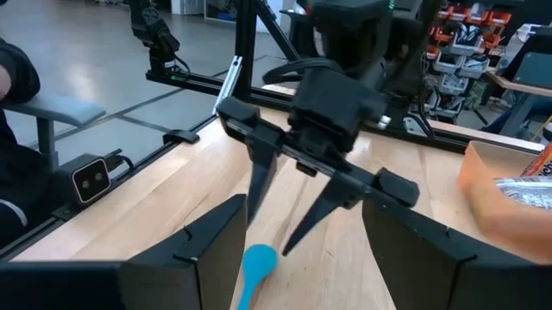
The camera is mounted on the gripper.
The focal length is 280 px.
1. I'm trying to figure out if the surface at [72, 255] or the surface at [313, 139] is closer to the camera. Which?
The surface at [313, 139].
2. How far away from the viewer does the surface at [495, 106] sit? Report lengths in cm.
264.2 centimeters.
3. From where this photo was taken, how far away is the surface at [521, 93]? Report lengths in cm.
195.3 centimeters.
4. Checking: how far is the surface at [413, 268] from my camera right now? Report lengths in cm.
7.3 centimeters.
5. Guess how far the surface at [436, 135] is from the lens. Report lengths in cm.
61.5 centimeters.
